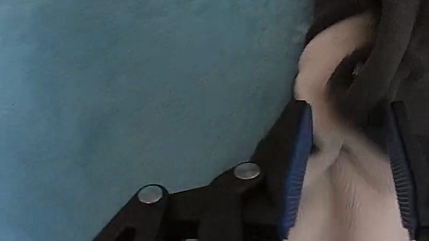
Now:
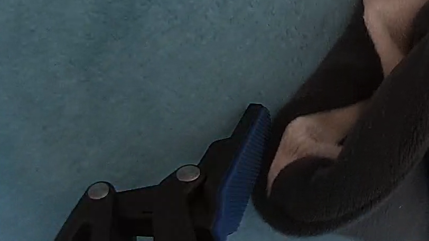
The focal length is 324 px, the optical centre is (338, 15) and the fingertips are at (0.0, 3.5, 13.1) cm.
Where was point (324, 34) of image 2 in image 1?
[269, 106]
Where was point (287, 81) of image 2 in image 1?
[237, 153]
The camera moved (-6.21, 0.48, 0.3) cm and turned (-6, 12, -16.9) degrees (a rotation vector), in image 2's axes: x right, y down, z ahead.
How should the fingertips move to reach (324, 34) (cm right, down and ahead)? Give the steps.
Same point in image 1: (269, 106)
Lens distortion: small
Without the rotation = (269, 106) rotated by (6, -12, 16.9) degrees = (176, 41)
Parallax in x = 176 − 324 = -148 px
Pixels from centre = 176 − 338 = -162 px
Depth = (focal length × move right − pixels from centre × move ahead) ÷ parallax = (324 × (-6.21) − (-162) × 0.3) ÷ (-148) = (-2012.04 − (-48.6)) ÷ (-148) = -1963.44 ÷ (-148) = 13.3 cm
Right of the camera = (x − centre x) × depth ÷ focal length = (324 − 338) × 13.3 ÷ 324 = -0.6 cm
Down from the camera = (y − centre y) × depth ÷ focal length = (34 − 15) × 13.3 ÷ 324 = 0.8 cm
Offset = (right, down, depth) − fingertips = (-0.6, 0.8, 13.3) − (0.0, 3.5, 13.1) = (-0.6, -2.7, 0.2) cm
Between the fingers? no
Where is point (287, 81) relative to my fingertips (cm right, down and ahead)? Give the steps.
Same point in image 1: (237, 153)
Lens distortion: too large to triangulate
Depth ≈ 11.3 cm
Right of the camera = (x − centre x) × depth ÷ focal length = (287 − 338) × 11.3 ÷ 324 = -1.8 cm
Down from the camera = (y − centre y) × depth ÷ focal length = (81 − 15) × 11.3 ÷ 324 = 2.3 cm
Offset = (right, down, depth) − fingertips = (-1.8, 2.3, 11.3) − (0.0, 3.5, 13.1) = (-1.8, -1.2, -1.8) cm
Between the fingers? maybe
